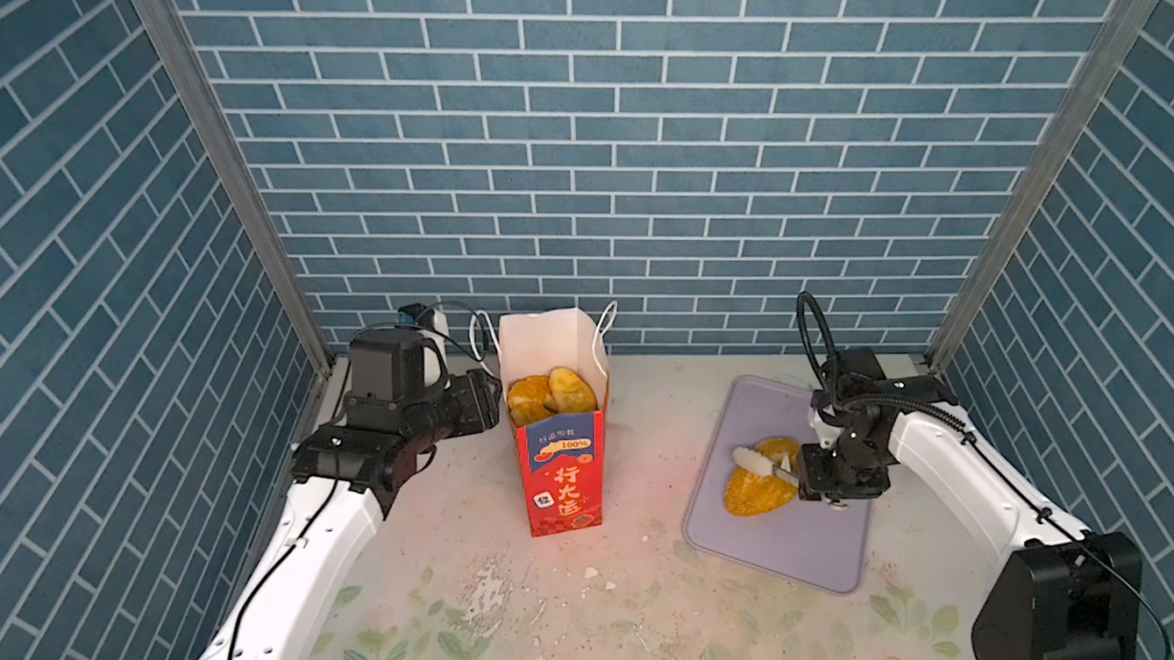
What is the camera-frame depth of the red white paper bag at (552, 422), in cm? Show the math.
True span: about 33.1 cm
Edge pixels: (543, 311), (561, 533)
Span in pixels = sqrt((561 - 543)^2 + (533 - 311)^2) = 223 px
Focal length: about 650 px
Depth = focal length * true span / span in pixels = 650 * 33.1 / 223 = 96.5 cm
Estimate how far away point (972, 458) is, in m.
0.56
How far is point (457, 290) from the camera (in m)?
1.17
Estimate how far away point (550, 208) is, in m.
1.05
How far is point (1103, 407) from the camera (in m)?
0.86
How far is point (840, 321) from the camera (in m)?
1.22
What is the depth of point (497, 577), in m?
0.96
